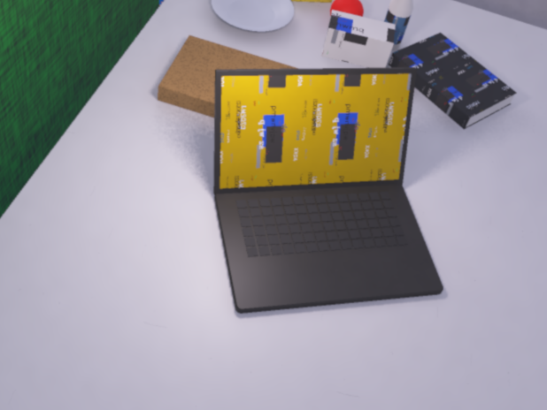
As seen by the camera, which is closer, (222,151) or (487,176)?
(222,151)

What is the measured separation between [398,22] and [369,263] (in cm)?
57.0

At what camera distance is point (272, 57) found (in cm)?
142.5

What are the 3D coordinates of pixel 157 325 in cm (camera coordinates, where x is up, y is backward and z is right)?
(-16.9, -101.2, -16.2)

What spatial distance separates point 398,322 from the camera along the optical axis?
1.076 metres

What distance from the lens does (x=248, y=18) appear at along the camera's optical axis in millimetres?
1487

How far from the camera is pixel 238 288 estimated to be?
3.468 ft

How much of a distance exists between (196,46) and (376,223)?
0.488m

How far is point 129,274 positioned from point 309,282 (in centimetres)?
26.6

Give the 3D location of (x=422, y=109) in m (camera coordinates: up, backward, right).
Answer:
(0.186, -1.397, 0.289)

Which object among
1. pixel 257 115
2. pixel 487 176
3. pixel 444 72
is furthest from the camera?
pixel 444 72

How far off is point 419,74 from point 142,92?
53.7 centimetres

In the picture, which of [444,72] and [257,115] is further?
[444,72]

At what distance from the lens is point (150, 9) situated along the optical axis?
73.81 inches

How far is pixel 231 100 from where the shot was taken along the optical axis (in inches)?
43.67

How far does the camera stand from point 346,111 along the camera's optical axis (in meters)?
1.164

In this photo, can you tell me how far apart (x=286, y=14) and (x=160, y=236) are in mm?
622

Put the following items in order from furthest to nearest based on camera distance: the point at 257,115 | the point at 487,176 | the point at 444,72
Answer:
the point at 444,72 > the point at 487,176 > the point at 257,115

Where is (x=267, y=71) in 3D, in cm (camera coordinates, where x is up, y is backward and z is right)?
(20.5, -110.6, -0.9)

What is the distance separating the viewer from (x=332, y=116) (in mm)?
1161

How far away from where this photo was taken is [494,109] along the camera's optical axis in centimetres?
141.3

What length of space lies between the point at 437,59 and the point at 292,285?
63.8 cm
